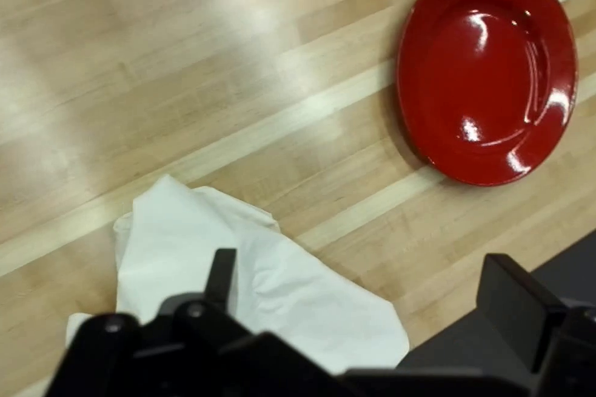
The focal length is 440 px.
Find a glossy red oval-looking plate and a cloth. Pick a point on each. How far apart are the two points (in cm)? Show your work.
Glossy red oval-looking plate: pixel (482, 90), depth: about 53.5 cm
Cloth: pixel (308, 303), depth: about 45.1 cm
Difference in the image plane: about 32.3 cm
Depth difference = 53.5 - 45.1 = 8.4 cm
Total distance = sqrt(difference in the image plane^2 + depth difference^2) = sqrt(32.3^2 + 8.4^2) = 33.4 cm
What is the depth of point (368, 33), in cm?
49.3
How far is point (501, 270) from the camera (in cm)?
14.6
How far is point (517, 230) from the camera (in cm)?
59.0
